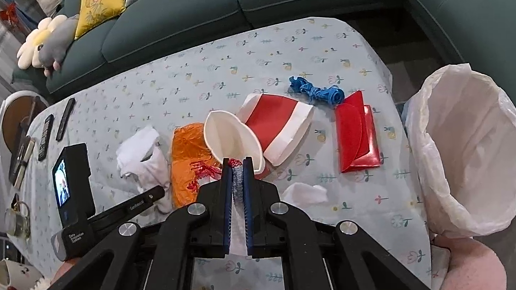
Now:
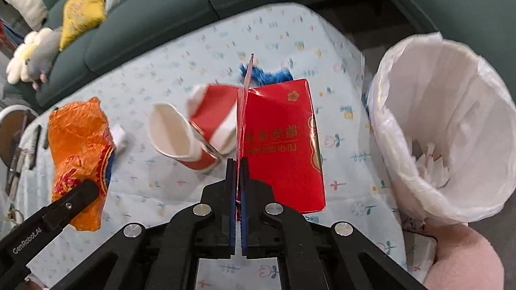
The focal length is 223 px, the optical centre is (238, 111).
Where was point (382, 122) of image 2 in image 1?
[424, 145]
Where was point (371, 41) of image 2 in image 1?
[391, 56]
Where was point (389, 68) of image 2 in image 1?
[428, 95]
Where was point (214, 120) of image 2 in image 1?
[269, 131]
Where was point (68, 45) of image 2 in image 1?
[84, 34]
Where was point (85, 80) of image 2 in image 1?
[101, 71]
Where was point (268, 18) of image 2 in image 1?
[311, 30]
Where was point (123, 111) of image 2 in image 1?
[155, 111]
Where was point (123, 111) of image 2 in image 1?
[155, 110]
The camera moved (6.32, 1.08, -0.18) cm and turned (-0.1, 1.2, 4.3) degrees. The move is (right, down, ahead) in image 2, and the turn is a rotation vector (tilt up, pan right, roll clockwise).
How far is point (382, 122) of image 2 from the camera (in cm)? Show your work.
In image 1: (424, 145)
Lens distortion: too large to triangulate
Depth by eye ≈ 18.9 cm
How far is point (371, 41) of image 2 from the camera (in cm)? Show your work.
In image 1: (391, 56)
Lens distortion: too large to triangulate
Depth by eye ≈ 80.2 cm
